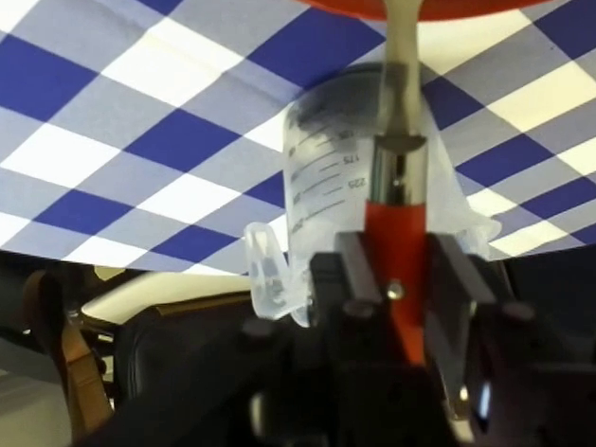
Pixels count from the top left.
Q: Of the surface at (365, 237) and the surface at (59, 72), which is a longer way from the camera? Tell me briefly.
A: The surface at (59, 72), by depth.
Q: Give me the range from the camera to the spoon located at (404, 39). Tell me briefly.
A: Somewhere near 15 centimeters.
Q: how far apart the surface at (59, 72) and the surface at (440, 44)
Tell me briefly.
A: 16 centimeters or so.
Q: Compute the norm of the vector from the spoon located at (404, 39) to the surface at (137, 276). Tell me briefly.
A: Close to 79 centimeters.
Q: From where the camera is, is the surface at (235, 291) the more distant one compared to the surface at (165, 22)?
A: yep
Q: Has the surface at (440, 44) got more than 19 centimeters of space between it and the camera?
A: yep
Q: From the camera's point of view, is the surface at (137, 276) or the surface at (273, 185) farther away? Tell me briefly.
A: The surface at (137, 276) is further away.
